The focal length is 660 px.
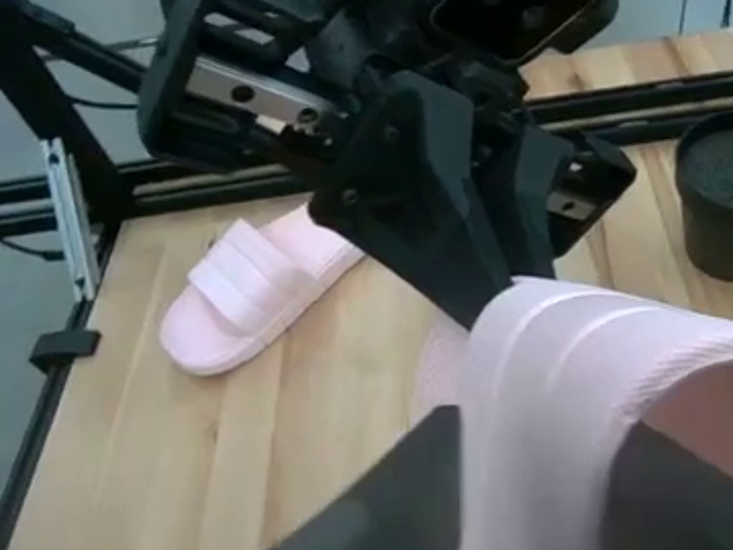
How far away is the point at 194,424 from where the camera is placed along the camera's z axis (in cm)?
55.5

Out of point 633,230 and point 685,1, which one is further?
point 685,1

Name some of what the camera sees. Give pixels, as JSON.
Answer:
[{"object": "slide", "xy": [535, 432]}]

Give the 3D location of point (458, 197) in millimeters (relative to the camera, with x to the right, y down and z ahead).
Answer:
(28, -23, 196)

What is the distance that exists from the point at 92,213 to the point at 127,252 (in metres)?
0.06

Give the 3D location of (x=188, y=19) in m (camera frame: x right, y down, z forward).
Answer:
(-0.045, -0.066, 0.185)

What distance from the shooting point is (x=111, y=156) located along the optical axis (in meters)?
0.79

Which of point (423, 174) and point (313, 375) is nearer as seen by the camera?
point (423, 174)

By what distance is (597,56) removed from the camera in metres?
0.75

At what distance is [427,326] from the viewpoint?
56.2 centimetres

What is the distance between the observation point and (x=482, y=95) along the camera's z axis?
0.763 feet

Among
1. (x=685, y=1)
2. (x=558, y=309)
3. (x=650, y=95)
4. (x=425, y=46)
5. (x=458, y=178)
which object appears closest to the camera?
(x=558, y=309)

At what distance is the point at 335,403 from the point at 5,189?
0.50 meters

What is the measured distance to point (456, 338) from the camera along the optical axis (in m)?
0.20

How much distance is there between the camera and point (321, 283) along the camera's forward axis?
1.979 feet

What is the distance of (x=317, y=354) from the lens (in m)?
0.57

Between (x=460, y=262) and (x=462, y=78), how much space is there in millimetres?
73

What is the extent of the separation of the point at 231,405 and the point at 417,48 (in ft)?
1.31
